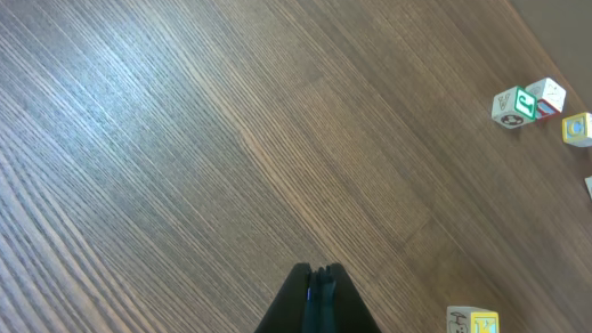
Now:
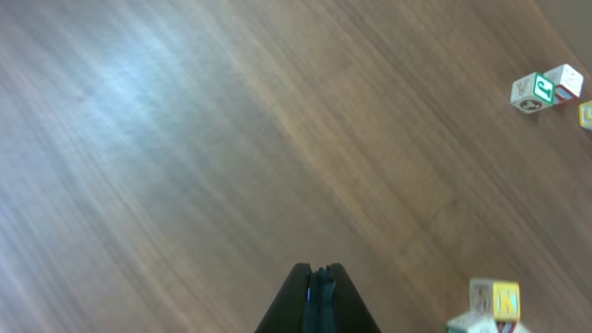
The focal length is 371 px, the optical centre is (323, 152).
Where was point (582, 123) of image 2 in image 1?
[565, 139]
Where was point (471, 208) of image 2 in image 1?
[449, 229]
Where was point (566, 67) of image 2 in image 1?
[548, 81]
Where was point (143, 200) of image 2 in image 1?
[84, 226]
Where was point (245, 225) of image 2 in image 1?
[201, 252]
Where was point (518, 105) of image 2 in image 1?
[499, 120]
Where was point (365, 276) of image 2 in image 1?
hidden
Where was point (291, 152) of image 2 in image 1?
[254, 171]
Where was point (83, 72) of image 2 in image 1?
[20, 84]
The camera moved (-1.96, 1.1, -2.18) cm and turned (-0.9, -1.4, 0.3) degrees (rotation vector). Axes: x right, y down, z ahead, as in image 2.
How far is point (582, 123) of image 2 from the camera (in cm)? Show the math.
In image 1: (565, 139)
Lens distortion: small
Corrected for the turn = (565, 139) rotated by (0.9, 1.4, -0.3) degrees = (578, 132)
Disparity in y = 132 - 123 = 9 px, too small to triangulate
Depth ≈ 44.3 cm
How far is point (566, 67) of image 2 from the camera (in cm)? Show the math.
In image 1: (548, 81)
Lens distortion: small
Corrected for the turn = (548, 81) rotated by (0.9, 1.4, -0.3) degrees = (561, 73)
Disparity in y = 73 - 67 = 6 px, too small to triangulate
Depth ≈ 41.7 cm
